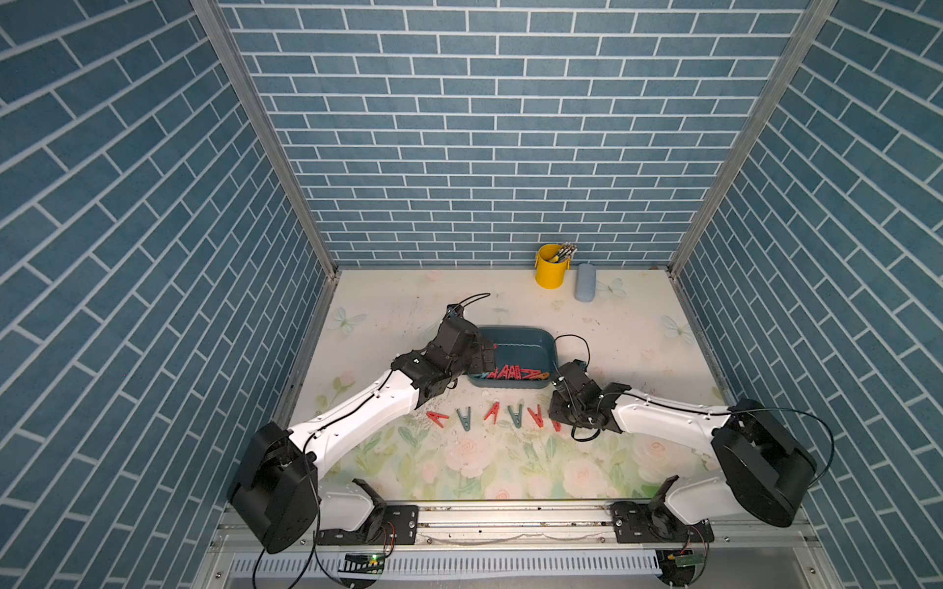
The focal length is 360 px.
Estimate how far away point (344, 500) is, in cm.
56.3
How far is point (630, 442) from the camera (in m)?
0.868
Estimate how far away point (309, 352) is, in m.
1.044
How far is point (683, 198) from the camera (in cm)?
106.0
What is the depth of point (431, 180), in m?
1.011
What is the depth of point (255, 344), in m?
0.874
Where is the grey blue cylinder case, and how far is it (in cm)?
(585, 284), 116.4 cm
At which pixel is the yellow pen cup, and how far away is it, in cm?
(550, 273), 114.8 cm
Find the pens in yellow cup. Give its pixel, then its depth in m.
(565, 252), 1.049 m
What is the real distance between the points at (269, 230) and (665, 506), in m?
1.071
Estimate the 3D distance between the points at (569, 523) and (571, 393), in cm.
30.3
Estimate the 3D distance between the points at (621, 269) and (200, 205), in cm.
116.9
